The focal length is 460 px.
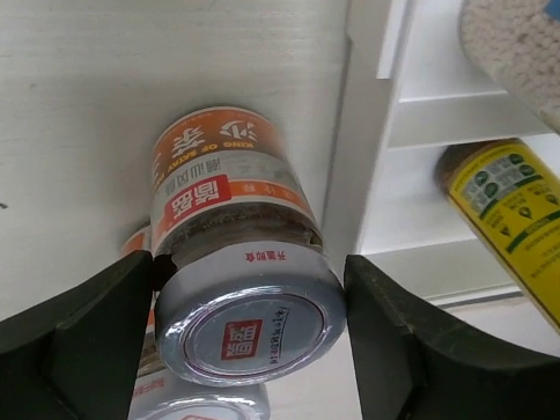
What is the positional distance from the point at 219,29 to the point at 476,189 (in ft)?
0.427

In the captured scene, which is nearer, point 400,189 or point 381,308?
point 381,308

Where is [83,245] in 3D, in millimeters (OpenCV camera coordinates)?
(-99, 18, 225)

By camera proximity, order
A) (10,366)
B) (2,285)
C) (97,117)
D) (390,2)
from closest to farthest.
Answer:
1. (10,366)
2. (390,2)
3. (97,117)
4. (2,285)

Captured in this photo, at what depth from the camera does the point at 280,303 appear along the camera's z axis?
0.127 m

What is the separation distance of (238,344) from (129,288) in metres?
0.037

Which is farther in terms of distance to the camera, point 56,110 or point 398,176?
point 398,176

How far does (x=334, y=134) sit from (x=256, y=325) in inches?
4.41

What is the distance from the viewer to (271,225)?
0.137 meters

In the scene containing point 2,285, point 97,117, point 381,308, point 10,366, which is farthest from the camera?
point 2,285

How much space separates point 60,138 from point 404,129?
0.476ft

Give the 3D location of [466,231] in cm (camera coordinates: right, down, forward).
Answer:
(11.3, 1.3, 27.8)

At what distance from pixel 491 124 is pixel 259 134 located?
10.8cm

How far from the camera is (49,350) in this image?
0.077 metres

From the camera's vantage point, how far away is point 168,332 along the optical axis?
4.89 inches

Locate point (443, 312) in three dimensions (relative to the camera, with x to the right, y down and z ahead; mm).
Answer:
(34, 22, 96)

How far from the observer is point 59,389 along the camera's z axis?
8.1 centimetres

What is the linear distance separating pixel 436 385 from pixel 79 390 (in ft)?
0.223

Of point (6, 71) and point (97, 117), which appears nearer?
point (6, 71)

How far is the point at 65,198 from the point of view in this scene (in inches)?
8.00

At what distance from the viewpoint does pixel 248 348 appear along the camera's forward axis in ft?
0.449

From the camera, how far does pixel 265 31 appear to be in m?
0.173

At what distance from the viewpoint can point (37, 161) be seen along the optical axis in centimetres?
18.8
